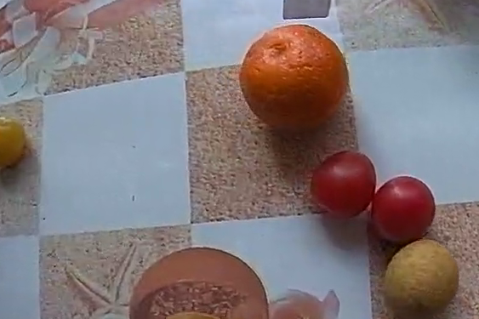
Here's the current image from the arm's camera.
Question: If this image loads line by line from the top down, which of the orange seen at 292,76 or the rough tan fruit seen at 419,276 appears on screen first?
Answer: the orange

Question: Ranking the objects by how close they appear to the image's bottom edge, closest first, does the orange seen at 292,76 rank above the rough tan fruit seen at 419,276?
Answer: no

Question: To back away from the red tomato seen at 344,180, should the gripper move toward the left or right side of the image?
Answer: left

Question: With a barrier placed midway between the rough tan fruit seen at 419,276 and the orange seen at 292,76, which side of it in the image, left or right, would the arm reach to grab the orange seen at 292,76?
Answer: left

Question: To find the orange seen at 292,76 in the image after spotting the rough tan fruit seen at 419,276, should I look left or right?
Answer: left

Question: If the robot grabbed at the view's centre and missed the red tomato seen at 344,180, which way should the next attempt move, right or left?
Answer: right

